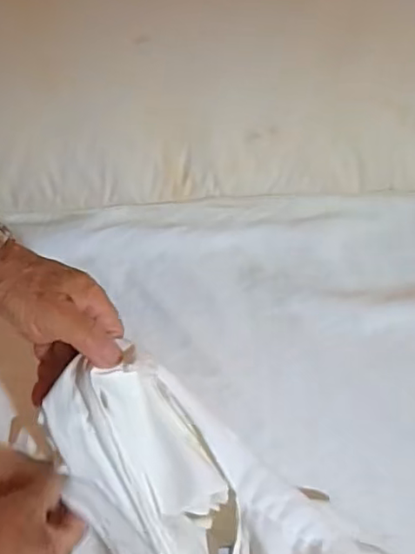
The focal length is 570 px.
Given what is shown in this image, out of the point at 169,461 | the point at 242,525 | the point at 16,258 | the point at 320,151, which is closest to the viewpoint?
the point at 16,258

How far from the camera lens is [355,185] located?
637 mm

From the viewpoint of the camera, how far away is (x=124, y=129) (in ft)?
1.910

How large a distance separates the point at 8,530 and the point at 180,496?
0.462 feet

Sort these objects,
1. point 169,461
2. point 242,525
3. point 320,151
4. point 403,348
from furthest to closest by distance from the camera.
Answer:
point 403,348 > point 320,151 > point 242,525 > point 169,461

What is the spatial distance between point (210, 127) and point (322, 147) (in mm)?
121

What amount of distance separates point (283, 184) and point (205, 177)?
3.35 inches

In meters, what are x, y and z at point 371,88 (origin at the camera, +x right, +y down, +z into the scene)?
(0.178, -0.209, 0.620)

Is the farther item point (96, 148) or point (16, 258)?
point (96, 148)

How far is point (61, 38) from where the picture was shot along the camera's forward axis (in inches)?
25.06

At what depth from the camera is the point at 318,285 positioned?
68.3 centimetres

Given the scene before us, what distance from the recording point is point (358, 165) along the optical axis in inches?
24.76

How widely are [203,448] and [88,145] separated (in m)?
0.312

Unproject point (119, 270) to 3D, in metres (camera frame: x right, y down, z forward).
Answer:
(-0.105, -0.012, 0.671)

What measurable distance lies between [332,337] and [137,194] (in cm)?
26.8

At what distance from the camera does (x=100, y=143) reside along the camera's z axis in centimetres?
58.1

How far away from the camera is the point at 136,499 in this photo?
502 millimetres

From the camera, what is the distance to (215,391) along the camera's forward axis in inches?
25.24

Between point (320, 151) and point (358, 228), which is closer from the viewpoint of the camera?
point (320, 151)

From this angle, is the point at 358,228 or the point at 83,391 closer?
the point at 83,391

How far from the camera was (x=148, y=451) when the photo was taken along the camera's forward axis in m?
0.491

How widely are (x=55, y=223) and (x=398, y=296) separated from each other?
0.405 meters

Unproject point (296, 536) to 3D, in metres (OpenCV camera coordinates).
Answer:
(0.076, 0.224, 0.561)
